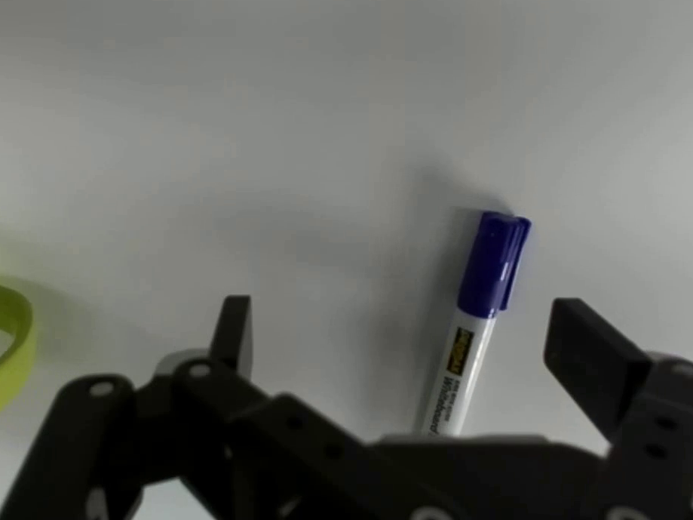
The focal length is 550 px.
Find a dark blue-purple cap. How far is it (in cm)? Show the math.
Pixel: (502, 230)
Edges: (477, 317), (507, 215)
Size in the image = sqrt((507 - 477)**2 + (317 - 215)**2) = 106 px
True size ~ 3.9 cm
Depth = focal length * true size / size in the image = 550 * 3.9 / 106 = 20.2 cm
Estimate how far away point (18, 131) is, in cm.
19.7
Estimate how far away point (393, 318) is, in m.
0.222
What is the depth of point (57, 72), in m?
0.190
